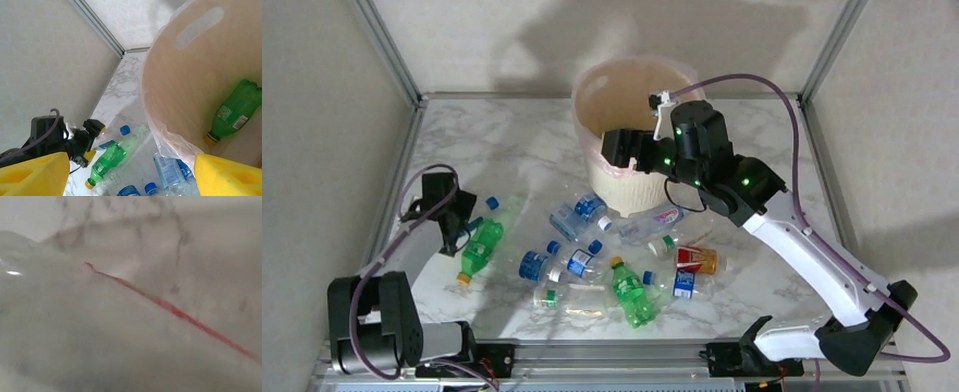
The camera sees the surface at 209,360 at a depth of 13.5 centimeters.
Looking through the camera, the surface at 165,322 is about 13.3 centimeters away.
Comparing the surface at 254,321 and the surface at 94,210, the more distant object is the surface at 254,321.
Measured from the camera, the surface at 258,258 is 15.1 centimeters away.
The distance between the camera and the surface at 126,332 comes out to 12.1 centimeters.
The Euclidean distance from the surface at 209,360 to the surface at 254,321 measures 3.1 centimeters.
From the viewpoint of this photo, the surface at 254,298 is 15.2 centimeters away.
